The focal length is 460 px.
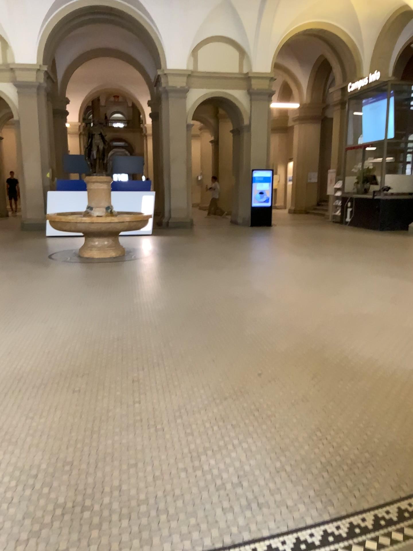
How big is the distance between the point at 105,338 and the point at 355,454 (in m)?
2.46

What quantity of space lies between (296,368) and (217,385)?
0.67 meters

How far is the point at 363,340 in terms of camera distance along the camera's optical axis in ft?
13.4

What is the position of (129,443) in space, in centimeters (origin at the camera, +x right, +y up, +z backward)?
(-42, -91, -247)

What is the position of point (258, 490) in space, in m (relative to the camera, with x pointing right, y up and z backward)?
(0.23, -0.99, -2.09)

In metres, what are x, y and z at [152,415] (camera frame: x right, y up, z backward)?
(-0.33, -0.85, -2.77)

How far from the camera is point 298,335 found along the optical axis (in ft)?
13.7

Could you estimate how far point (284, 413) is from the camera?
2783mm

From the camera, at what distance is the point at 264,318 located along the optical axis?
15.3 feet

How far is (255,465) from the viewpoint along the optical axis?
2283mm

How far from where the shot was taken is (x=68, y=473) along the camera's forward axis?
2213 millimetres

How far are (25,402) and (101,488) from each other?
105 centimetres

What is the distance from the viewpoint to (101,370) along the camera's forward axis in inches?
134

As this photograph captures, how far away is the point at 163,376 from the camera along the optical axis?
331 centimetres

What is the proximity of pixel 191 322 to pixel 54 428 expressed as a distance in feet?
6.92

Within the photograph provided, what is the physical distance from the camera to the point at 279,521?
189cm

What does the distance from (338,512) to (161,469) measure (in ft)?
2.75
